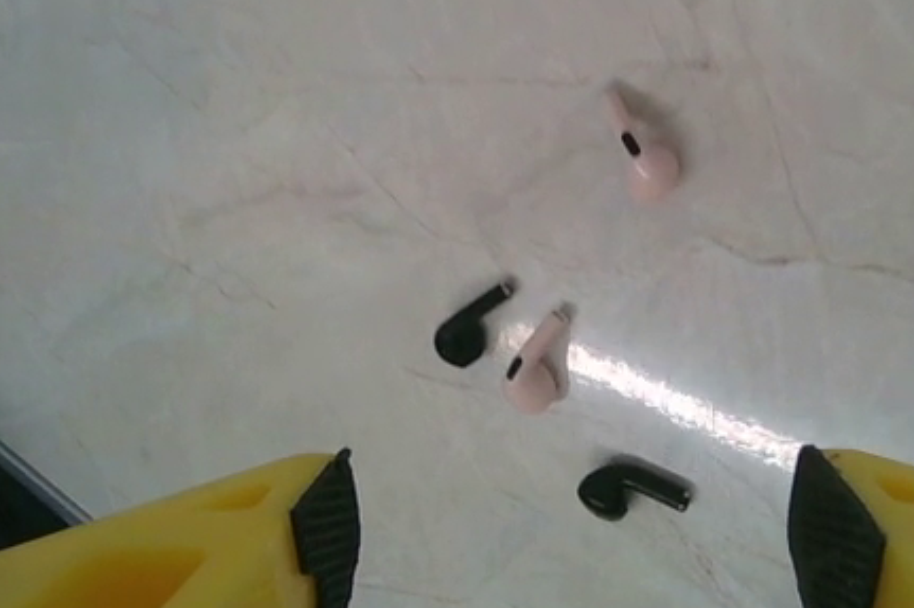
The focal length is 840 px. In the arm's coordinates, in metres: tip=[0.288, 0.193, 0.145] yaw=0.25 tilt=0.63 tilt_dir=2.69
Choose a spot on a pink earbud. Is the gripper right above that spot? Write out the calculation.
Pink earbud: pixel (533, 388)
Spot straight below the gripper: (828, 286)
Gap right in the image ≈ -0.084 m
Gap up in the image ≈ -0.036 m
Image right, in the arm's axes = (cos(yaw), sin(yaw)) = (cos(0.25), sin(0.25)) = (0.969, 0.247)
Image up, in the arm's axes = (-sin(yaw), cos(yaw)) = (-0.247, 0.969)
Move = gap right × image right + gap up × image up = -0.084 × (0.969, 0.247) + (-0.036) × (-0.247, 0.969) = (-0.073, -0.056) m
Goal = tip + move = (0.288, 0.193) + (-0.073, -0.056) = (0.215, 0.137) m
Distance to move = √((-0.073)² + (-0.056)²) = 0.092 m
Lined up (within 0.02 m)? 0.092 ≥ 0.02, so no
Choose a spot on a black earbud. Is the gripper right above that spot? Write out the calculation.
Black earbud: pixel (607, 486)
Spot straight below the gripper: (828, 286)
Gap right in the image ≈ -0.060 m
Gap up in the image ≈ -0.063 m
Image right, in the arm's axes = (cos(yaw), sin(yaw)) = (cos(0.25), sin(0.25)) = (0.969, 0.247)
Image up, in the arm's axes = (-sin(yaw), cos(yaw)) = (-0.247, 0.969)
Move = gap right × image right + gap up × image up = -0.060 × (0.969, 0.247) + (-0.063) × (-0.247, 0.969) = (-0.043, -0.076) m
Goal = tip + move = (0.288, 0.193) + (-0.043, -0.076) = (0.245, 0.117) m
Distance to move = √((-0.043)² + (-0.076)²) = 0.087 m
Lined up (within 0.02 m)? 0.087 ≥ 0.02, so no
